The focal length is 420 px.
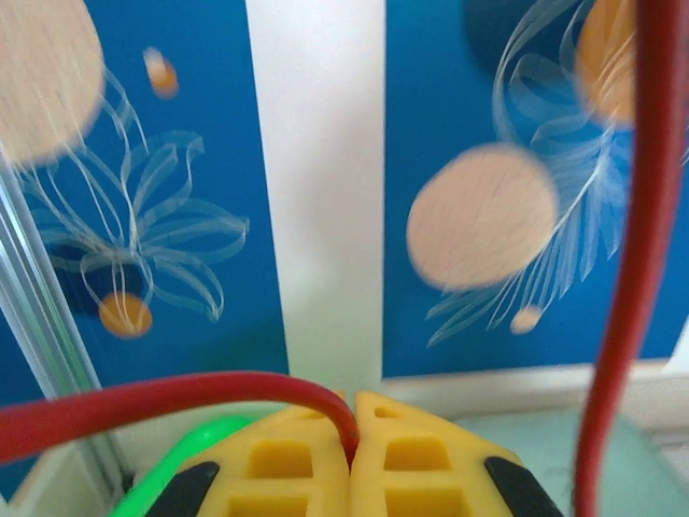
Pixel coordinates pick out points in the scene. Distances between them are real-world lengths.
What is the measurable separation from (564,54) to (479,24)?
9.1 cm

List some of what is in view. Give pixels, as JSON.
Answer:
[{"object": "red cable", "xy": [160, 396]}]

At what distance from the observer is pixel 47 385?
49.9 cm

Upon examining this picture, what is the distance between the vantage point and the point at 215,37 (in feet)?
1.240

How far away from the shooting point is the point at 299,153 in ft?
1.415

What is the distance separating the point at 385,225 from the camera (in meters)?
0.474

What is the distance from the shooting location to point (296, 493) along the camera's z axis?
59 millimetres

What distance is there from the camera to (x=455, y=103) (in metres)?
0.418

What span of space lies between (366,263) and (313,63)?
8.68 inches

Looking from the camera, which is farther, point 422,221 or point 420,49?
point 422,221

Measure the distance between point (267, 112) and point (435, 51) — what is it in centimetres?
16.9

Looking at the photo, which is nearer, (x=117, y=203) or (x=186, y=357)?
(x=117, y=203)

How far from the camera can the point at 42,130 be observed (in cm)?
40.4

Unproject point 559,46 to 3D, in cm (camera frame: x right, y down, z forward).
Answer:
(20.4, -20.1, 39.9)

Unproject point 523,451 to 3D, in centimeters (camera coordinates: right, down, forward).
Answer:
(21.9, 23.8, 51.6)

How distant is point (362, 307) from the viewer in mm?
523

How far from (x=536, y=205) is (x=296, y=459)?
46.8 cm

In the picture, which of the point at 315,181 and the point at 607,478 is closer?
the point at 315,181
